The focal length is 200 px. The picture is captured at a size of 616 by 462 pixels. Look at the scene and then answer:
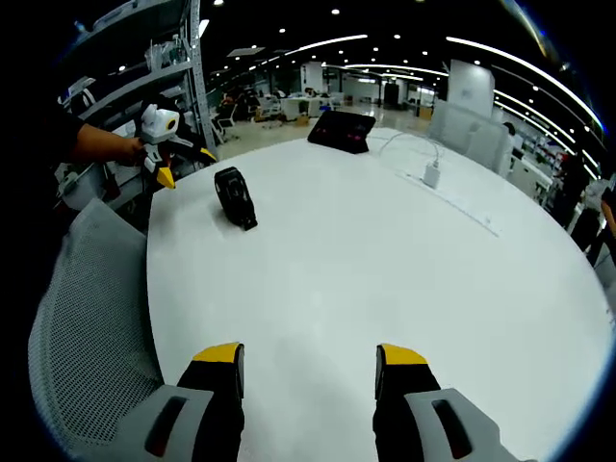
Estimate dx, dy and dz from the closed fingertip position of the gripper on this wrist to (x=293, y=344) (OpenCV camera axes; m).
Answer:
(-0.021, 0.037, 0.060)

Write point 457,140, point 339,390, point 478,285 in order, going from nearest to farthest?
point 339,390 < point 478,285 < point 457,140

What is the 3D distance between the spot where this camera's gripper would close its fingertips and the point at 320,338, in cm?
7.1

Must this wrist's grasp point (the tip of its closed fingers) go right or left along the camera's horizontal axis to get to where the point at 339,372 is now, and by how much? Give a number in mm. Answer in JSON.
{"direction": "right", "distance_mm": 23}

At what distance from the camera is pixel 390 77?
12.640 feet

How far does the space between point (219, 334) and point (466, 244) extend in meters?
0.375

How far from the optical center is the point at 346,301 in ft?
0.711

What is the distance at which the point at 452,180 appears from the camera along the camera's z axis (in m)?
0.426

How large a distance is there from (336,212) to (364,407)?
11.03 inches

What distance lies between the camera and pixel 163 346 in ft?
0.572

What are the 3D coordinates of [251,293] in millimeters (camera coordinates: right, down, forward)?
(-70, 58, 232)

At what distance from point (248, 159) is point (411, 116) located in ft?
17.276

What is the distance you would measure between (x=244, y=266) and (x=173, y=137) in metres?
0.336

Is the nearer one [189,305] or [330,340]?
[330,340]

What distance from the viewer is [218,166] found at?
22.12 inches

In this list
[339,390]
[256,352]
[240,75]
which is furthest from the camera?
[240,75]

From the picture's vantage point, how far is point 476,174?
0.474m

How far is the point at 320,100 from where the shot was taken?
3.575 metres

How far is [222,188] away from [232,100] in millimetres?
5287

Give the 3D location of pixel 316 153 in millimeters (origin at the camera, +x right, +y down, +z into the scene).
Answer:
(16, -257, 535)

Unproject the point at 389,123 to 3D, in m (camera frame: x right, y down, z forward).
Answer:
(1.495, -2.295, 3.168)

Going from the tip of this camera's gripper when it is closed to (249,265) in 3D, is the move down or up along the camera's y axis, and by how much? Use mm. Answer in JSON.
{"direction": "up", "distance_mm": 34}

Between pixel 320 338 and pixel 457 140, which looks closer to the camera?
pixel 320 338

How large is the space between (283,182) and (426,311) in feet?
1.179

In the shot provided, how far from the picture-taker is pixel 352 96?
14.872 feet

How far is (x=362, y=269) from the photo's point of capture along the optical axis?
247 mm

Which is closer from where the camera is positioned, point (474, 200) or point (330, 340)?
point (330, 340)
